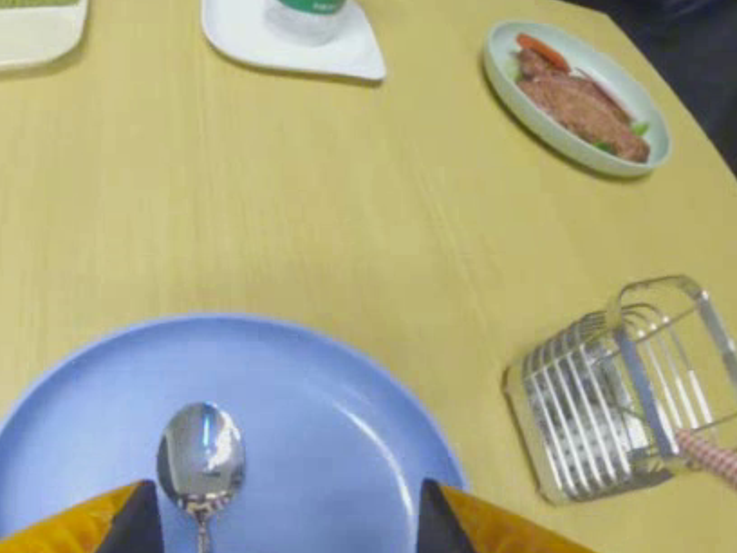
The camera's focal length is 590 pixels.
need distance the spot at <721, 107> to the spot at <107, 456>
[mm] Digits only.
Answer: 1099
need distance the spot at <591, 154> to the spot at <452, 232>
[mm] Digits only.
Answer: 171
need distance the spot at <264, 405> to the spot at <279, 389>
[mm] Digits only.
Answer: 11
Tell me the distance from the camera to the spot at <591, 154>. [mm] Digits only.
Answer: 450
